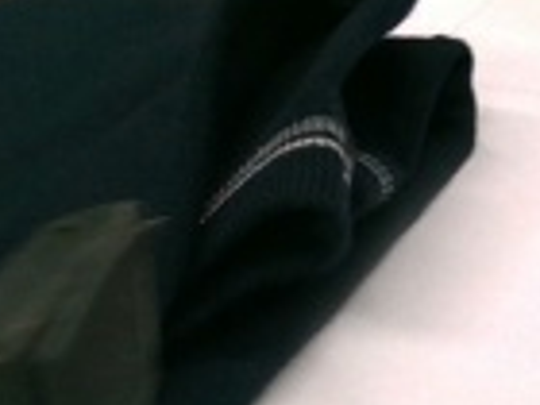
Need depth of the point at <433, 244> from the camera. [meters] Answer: About 0.23 meters.
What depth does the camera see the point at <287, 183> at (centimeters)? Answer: About 20 centimeters.
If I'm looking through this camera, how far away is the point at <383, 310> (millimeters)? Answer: About 213 millimeters.
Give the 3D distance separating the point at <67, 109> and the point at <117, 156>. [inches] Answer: About 2 inches.
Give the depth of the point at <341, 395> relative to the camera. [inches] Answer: About 8 inches.
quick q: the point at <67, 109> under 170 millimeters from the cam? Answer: No.
